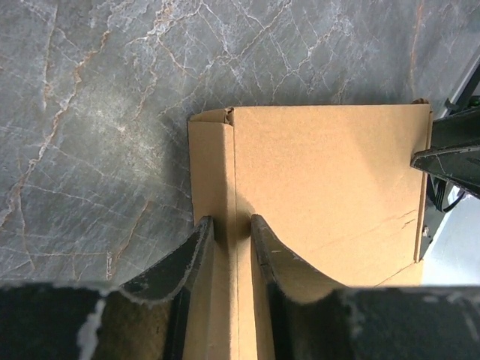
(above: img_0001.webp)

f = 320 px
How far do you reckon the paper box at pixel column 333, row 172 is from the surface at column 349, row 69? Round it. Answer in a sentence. The distance from the paper box at pixel column 333, row 172 to the surface at column 349, row 69 is 0.09 m.
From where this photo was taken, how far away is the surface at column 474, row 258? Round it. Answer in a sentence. From the viewpoint of this photo, the surface at column 474, row 258 is 0.51 m away.
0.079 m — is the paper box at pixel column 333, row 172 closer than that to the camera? No
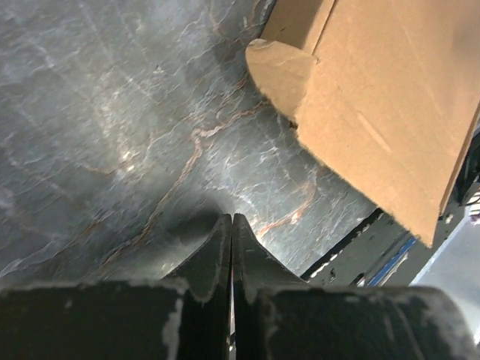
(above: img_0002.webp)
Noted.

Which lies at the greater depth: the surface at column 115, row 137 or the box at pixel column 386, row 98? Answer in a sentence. Comparing the surface at column 115, row 137 with the box at pixel column 386, row 98, the object at greater depth is the box at pixel column 386, row 98.
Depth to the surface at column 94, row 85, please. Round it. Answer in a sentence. Measured from the camera, the surface at column 94, row 85 is 0.10 m away.
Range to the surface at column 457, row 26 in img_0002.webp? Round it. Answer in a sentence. From the lens, the surface at column 457, row 26 in img_0002.webp is about 0.19 m away.
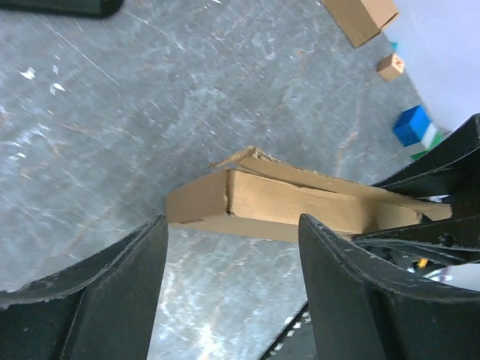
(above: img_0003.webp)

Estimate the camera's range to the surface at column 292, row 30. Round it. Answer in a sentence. Relative to the camera, the surface at column 292, row 30 sits at a depth of 0.48 m.
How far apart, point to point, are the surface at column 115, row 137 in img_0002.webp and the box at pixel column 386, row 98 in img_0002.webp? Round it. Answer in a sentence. The distance separating the surface at column 115, row 137 in img_0002.webp and the box at pixel column 386, row 98 in img_0002.webp is roughly 0.13 m.
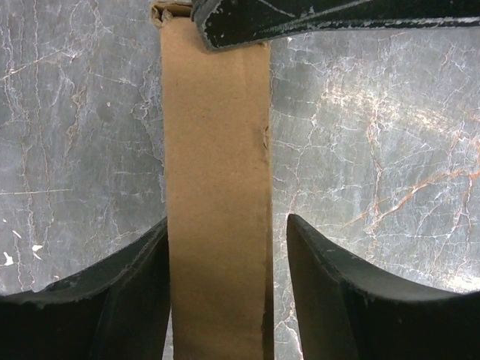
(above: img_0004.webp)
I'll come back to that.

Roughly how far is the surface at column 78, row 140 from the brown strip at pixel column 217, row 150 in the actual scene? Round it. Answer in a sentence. The distance separating the surface at column 78, row 140 and the brown strip at pixel column 217, row 150 is roughly 0.17 m.
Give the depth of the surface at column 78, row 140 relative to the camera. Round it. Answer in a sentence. The camera is separated from the surface at column 78, row 140 by 0.23 m.
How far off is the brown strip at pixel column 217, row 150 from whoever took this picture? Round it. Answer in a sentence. The depth of the brown strip at pixel column 217, row 150 is 0.09 m.
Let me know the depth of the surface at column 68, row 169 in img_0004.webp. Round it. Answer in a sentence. From where the picture was taken, the surface at column 68, row 169 in img_0004.webp is about 0.23 m away.
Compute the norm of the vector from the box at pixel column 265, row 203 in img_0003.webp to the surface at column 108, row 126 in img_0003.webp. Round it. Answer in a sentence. From the box at pixel column 265, row 203 in img_0003.webp to the surface at column 108, row 126 in img_0003.webp it is 0.18 m.
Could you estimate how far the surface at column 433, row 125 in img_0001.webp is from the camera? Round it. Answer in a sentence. The z-distance from the camera to the surface at column 433, row 125 in img_0001.webp is 0.26 m.
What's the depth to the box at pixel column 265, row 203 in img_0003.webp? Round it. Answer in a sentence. The picture puts the box at pixel column 265, row 203 in img_0003.webp at a depth of 0.22 m.
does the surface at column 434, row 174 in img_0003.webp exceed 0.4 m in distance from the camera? No
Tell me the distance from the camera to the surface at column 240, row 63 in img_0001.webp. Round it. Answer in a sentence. Along the camera's viewing axis, the surface at column 240, row 63 in img_0001.webp is 0.17 m out.
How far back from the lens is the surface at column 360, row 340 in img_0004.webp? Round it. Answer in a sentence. In camera coordinates, the surface at column 360, row 340 in img_0004.webp has a depth of 0.06 m.
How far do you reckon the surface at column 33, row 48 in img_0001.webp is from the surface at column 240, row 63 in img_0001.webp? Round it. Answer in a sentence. The distance separating the surface at column 33, row 48 in img_0001.webp and the surface at column 240, row 63 in img_0001.webp is roughly 0.09 m.
